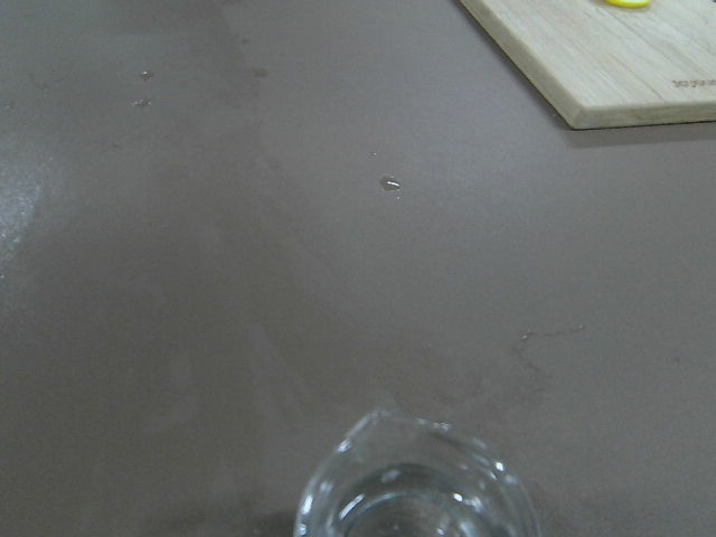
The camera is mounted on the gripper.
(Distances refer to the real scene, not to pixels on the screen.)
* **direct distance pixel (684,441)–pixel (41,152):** 0.339 m
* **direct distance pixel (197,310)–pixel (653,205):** 0.254 m
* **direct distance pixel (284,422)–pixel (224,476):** 0.027 m
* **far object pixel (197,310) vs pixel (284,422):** Pixel (197,310)
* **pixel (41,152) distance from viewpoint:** 0.286 m
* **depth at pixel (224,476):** 0.175 m
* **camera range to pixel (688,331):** 0.233 m
